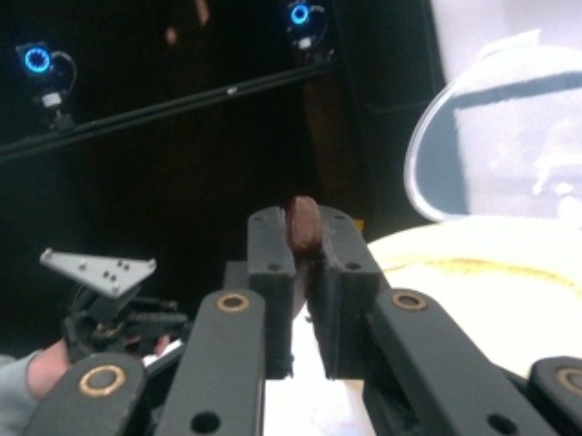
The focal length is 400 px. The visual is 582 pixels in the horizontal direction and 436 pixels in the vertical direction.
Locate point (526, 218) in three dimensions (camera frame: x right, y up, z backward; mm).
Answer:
(168, -1, -296)

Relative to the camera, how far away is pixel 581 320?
20.8 cm

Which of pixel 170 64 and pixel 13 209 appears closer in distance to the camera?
pixel 13 209

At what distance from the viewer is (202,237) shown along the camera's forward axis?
1.376 m

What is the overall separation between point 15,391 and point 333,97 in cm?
149.8

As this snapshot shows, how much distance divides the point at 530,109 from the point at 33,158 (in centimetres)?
115.8

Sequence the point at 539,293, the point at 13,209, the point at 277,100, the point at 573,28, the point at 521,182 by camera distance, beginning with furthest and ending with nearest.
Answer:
1. the point at 277,100
2. the point at 573,28
3. the point at 13,209
4. the point at 521,182
5. the point at 539,293

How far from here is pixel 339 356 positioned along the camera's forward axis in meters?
0.082

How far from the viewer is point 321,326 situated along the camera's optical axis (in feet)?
0.291

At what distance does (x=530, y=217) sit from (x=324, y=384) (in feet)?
0.852

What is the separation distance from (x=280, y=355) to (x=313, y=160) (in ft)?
5.099

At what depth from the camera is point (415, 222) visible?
64.76 inches

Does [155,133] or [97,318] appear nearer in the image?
[97,318]

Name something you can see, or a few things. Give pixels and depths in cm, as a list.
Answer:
- brown spoon handle (301, 224): 9.7 cm
- rice tub (513, 273): 28.4 cm

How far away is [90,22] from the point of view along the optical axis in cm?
107.9

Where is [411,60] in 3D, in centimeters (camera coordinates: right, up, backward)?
(43.4, 57.0, -146.3)

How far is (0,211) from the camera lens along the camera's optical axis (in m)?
1.015

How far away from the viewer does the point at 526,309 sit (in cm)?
25.8
